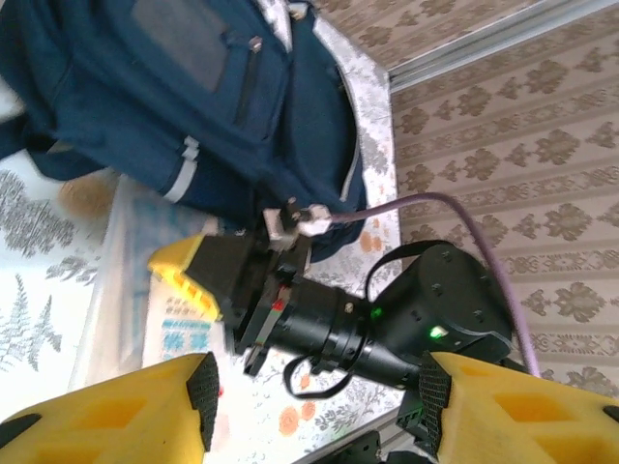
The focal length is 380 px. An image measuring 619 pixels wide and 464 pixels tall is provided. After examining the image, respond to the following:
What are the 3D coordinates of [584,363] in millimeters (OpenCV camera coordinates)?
(463, 224, 634)

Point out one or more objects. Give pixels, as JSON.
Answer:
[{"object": "clear plastic packet", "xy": [135, 290]}]

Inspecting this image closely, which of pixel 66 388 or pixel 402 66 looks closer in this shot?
pixel 66 388

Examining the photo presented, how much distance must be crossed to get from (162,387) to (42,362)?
0.299 meters

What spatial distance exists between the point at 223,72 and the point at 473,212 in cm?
61.8

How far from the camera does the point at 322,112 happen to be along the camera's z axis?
0.453m

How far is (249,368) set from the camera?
0.282m

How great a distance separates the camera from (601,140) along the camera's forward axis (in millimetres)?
649

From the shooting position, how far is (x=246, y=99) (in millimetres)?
344

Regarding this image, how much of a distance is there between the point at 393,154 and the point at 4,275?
70.6cm

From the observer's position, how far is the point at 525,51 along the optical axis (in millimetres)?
742

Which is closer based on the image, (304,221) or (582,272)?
(304,221)

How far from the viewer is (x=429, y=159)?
0.851 metres

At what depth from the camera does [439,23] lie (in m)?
0.750

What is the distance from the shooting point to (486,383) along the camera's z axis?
2.86 inches

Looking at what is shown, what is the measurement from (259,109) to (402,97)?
64.9 cm

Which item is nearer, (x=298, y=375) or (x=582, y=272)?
(x=298, y=375)

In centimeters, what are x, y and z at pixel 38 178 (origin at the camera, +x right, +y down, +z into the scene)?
(-22.7, -4.5, 30.8)
